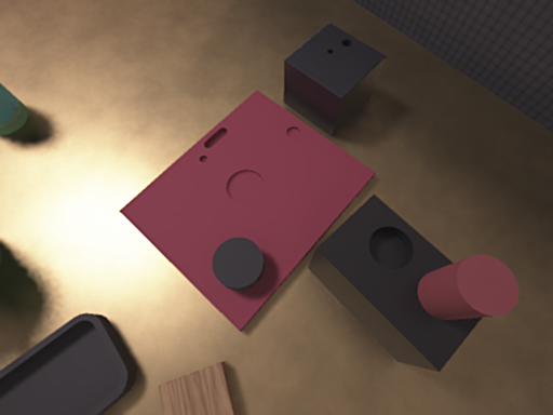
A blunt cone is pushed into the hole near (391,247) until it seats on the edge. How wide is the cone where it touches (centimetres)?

3.2 centimetres

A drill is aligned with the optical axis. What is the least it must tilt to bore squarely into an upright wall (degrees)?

68°

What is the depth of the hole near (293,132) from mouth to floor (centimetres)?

0.3 centimetres

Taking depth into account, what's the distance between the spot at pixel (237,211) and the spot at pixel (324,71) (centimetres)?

16.2 centimetres

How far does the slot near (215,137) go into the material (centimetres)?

0.7 centimetres

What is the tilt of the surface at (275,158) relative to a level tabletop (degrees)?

0°

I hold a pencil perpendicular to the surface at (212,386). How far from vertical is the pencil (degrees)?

0°

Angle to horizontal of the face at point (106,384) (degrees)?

0°

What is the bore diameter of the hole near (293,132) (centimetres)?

1.5 centimetres

